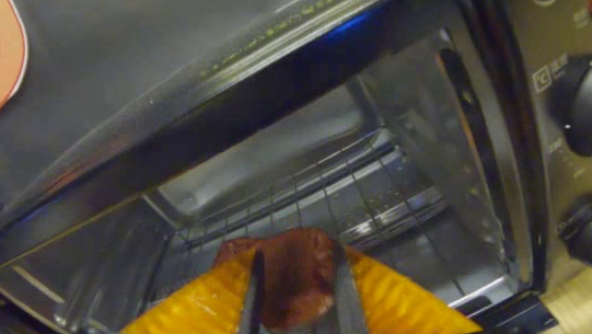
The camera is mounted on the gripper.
> Order the spot at (542, 276) and the spot at (225, 160) by distance to the camera: which is closest?
spot at (542, 276)
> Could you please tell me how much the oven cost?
Sorry, the photo can't show how much the oven cost.
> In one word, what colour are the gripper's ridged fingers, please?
Orange
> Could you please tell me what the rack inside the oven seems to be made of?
Metal wire
> how far away is the black toaster oven @ (557, 43) from the camera in this shot
(Unit: mm) Leave out the unit.
60
> Could you estimate how far the spot at (530, 147) is from the camera? (Unit: mm) Leave out the unit.
80
